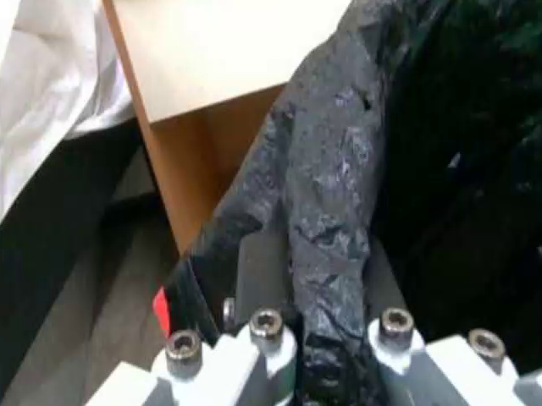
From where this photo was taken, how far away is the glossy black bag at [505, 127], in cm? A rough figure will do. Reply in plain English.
18 centimeters.
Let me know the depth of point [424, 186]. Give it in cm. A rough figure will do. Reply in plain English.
Looks like 19 centimeters.
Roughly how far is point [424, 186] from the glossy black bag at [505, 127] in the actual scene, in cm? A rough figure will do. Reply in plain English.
I get 4 centimeters.
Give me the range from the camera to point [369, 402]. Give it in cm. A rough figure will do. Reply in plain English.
Roughly 9 centimeters from the viewpoint.
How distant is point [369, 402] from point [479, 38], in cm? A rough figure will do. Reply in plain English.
Approximately 12 centimeters.
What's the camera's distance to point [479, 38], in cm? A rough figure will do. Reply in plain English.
I'd estimate 16 centimeters.
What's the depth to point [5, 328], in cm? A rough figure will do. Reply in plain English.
Around 38 centimeters.
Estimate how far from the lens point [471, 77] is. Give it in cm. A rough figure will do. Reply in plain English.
The depth is 17 centimeters.
